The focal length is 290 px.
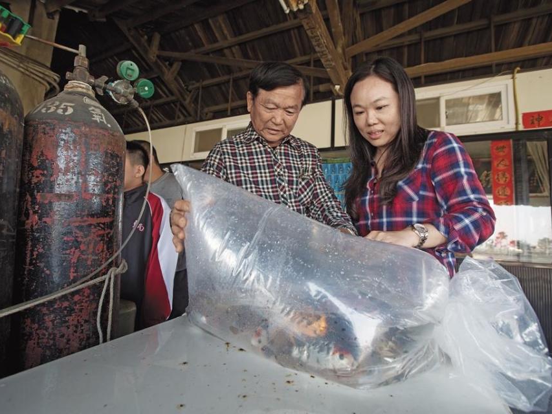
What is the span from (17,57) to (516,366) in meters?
4.43

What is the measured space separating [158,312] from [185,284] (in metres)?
0.36

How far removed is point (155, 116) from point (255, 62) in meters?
2.71

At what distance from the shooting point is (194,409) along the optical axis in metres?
0.49

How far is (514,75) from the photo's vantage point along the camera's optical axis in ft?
11.7

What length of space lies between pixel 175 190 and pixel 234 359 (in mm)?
2197

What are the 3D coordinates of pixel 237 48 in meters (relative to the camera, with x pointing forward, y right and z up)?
(4.68, -0.62, 2.55)

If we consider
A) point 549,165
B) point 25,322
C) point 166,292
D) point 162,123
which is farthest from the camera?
point 162,123

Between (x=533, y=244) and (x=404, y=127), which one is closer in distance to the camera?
(x=404, y=127)

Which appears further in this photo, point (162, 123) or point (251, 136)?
point (162, 123)

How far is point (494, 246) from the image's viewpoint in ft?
12.4

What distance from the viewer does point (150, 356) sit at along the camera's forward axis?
0.66 m

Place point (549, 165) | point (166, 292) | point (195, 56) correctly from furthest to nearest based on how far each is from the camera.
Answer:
point (195, 56), point (549, 165), point (166, 292)

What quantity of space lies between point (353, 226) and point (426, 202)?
32 cm

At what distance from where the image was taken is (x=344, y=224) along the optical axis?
4.20ft

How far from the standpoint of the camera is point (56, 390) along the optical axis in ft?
1.68

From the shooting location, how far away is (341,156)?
4256 mm

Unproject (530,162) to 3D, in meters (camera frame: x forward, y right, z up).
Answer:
(3.65, 3.10, 0.54)

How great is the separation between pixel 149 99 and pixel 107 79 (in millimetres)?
5414

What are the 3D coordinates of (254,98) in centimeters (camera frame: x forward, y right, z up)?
(152, -11, 57)

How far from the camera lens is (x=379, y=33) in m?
3.73

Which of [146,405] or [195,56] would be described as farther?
[195,56]

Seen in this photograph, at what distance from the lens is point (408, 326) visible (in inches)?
24.6
